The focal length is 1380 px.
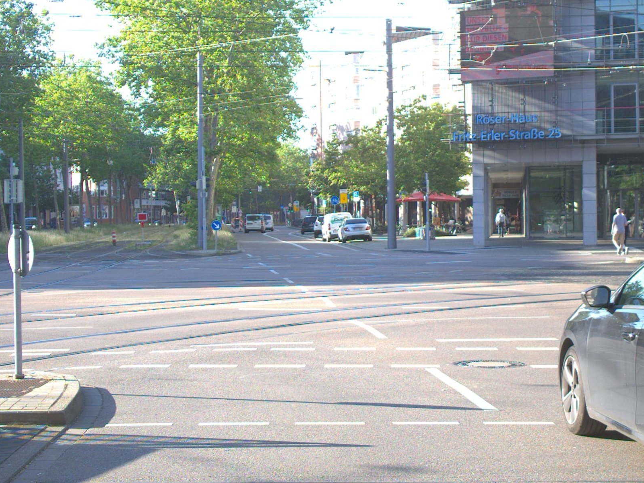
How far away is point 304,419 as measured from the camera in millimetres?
10550

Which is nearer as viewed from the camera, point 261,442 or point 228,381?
point 261,442

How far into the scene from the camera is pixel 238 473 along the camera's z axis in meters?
8.31

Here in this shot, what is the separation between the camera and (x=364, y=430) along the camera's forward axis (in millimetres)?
10052

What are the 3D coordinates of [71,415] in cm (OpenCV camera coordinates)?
(-184, 127, 1016)

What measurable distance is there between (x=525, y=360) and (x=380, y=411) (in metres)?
4.32

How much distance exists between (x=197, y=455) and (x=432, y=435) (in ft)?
6.10

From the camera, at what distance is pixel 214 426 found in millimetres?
10215

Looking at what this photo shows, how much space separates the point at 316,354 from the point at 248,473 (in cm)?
729

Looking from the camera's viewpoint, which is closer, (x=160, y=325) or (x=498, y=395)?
(x=498, y=395)

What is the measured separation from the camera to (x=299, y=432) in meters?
9.88

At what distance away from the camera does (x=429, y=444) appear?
9.35m

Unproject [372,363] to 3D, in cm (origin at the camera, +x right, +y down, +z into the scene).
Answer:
(54, 129, 1469)

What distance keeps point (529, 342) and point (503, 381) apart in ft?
12.9

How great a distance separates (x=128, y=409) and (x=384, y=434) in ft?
7.94

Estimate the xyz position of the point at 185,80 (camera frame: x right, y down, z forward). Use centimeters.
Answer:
(-766, -895, 7723)

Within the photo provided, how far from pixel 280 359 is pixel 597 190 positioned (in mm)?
49363

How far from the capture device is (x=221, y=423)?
34.4 feet

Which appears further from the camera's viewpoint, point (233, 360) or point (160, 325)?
point (160, 325)

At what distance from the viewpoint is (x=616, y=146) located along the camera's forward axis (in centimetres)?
6257

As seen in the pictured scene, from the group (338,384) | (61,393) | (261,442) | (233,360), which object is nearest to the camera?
(261,442)

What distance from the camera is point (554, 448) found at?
30.1 feet

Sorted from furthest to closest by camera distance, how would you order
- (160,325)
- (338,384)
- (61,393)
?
(160,325), (338,384), (61,393)
